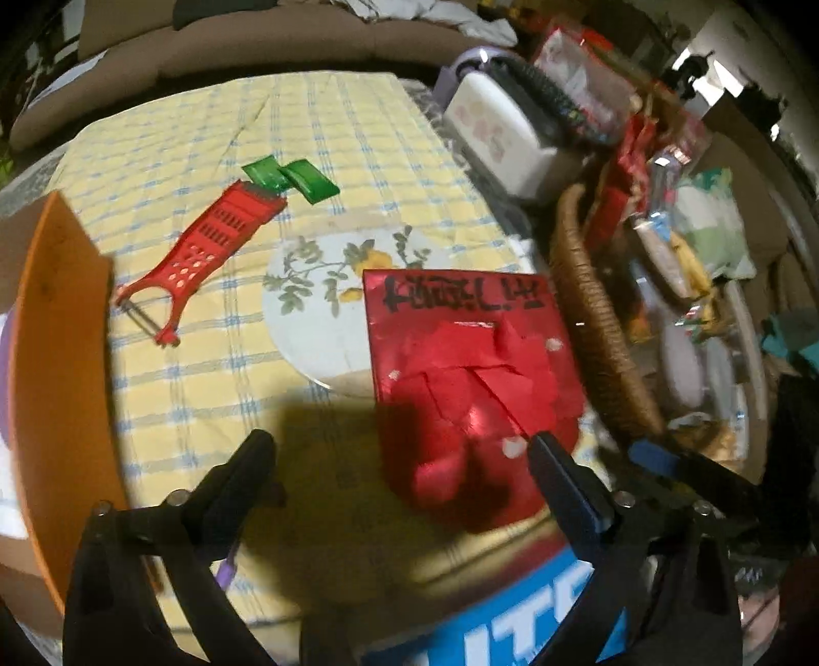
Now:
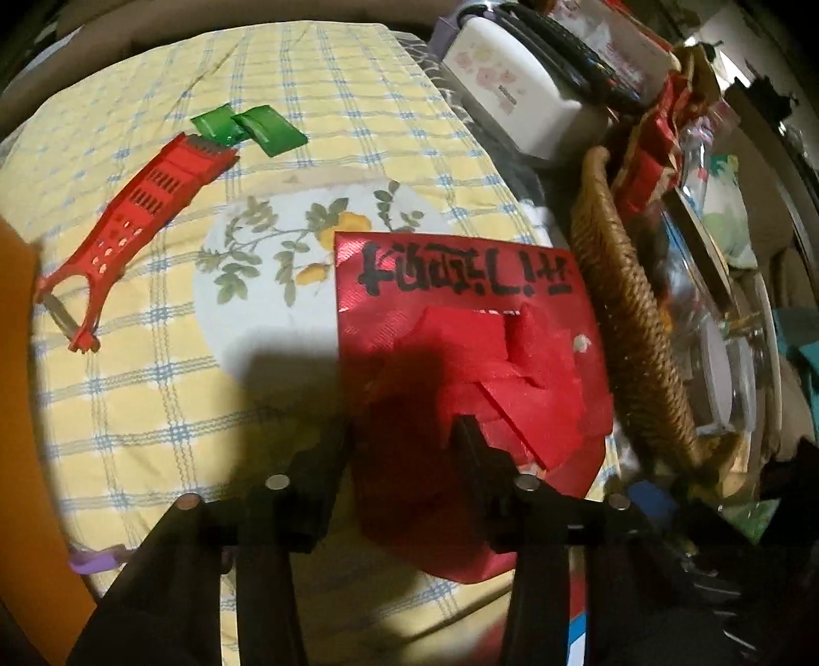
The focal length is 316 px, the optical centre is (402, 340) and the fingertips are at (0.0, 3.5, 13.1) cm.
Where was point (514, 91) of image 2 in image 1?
[502, 142]
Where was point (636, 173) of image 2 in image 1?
[604, 205]
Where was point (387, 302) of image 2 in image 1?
[404, 317]
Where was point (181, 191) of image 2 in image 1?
[245, 229]
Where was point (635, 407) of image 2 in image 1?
[603, 396]
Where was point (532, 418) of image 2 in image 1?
[516, 400]
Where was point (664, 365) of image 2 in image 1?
[620, 359]
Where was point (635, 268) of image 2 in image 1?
[591, 284]
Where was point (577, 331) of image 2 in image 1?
[548, 336]
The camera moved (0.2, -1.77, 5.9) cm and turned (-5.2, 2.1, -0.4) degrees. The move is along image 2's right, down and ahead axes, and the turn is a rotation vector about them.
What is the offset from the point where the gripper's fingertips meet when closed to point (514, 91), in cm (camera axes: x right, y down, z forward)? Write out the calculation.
Match in image 1: (502, 142)
Lens distortion: too large to triangulate
Depth by eye ~ 18.4 cm
Right of the camera ~ 9.1 cm
Down from the camera ~ -20.1 cm
From the fingertips = (right, down, depth) - fingertips = (9.1, -20.1, 18.4) - (0.0, 3.5, 13.1) = (9.1, -23.6, 5.3) cm
Between the fingers? no
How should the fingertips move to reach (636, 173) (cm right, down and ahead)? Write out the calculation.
Match in image 1: (604, 205)
Lens distortion: too large to triangulate
Depth by eye ~ 14.7 cm
Right of the camera ~ 15.8 cm
Down from the camera ~ -11.3 cm
From the fingertips = (right, down, depth) - fingertips = (15.8, -11.3, 14.7) - (0.0, 3.5, 13.1) = (15.8, -14.8, 1.6) cm
Between the fingers? no
